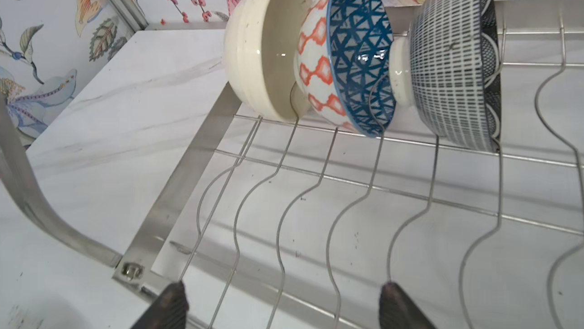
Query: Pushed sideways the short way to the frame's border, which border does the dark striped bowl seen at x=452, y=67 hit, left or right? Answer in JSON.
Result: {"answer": "right"}
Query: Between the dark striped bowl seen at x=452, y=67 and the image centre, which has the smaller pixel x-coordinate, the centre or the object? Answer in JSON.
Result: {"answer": "the centre"}
